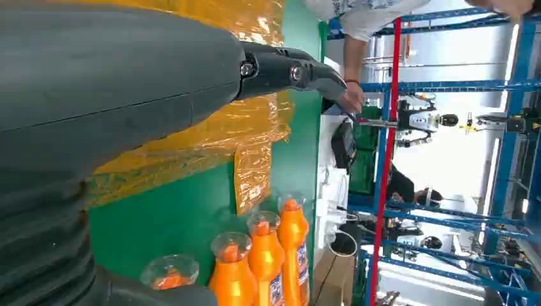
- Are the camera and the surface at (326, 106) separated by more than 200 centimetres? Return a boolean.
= false
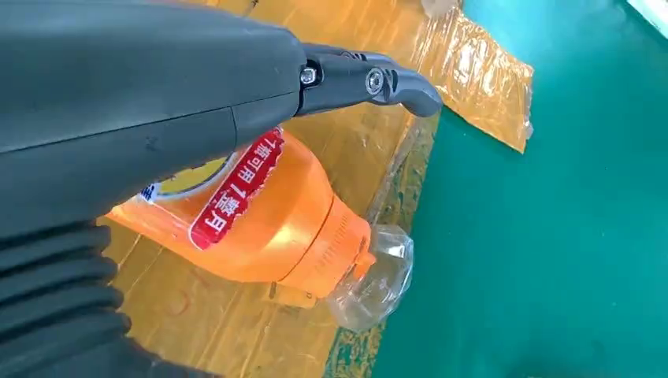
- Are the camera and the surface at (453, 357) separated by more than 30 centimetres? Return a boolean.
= false
